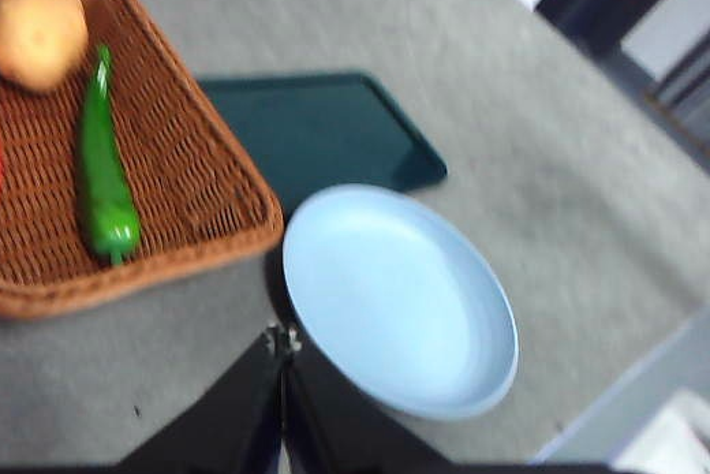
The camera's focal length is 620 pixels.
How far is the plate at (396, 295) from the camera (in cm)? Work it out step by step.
Physical size ~ 19.7 cm
Edges: (303, 204), (499, 400)
Size in pixels = sqrt((499 - 303)**2 + (400 - 204)**2) = 277 px
Distance from the camera = focal length * physical size / size in pixels = 620 * 19.7 / 277 = 44.1 cm
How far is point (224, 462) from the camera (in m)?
0.079
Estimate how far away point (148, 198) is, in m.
0.433
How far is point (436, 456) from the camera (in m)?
0.079
